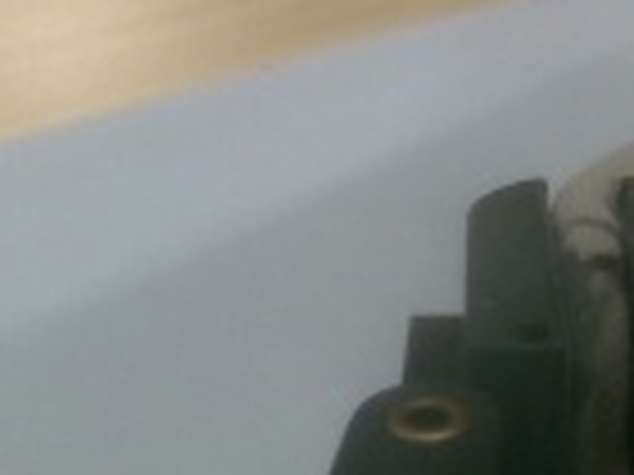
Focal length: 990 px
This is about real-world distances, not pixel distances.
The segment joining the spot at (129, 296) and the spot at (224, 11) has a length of 14 centimeters.
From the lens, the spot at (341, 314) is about 24 centimeters away.
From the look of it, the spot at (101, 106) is 31 centimeters from the camera.
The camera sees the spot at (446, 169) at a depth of 28 centimeters.
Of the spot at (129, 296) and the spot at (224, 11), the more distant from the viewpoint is the spot at (224, 11).
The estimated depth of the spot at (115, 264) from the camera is 25 centimeters.
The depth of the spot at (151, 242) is 25 centimeters.
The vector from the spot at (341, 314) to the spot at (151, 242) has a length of 5 centimeters.
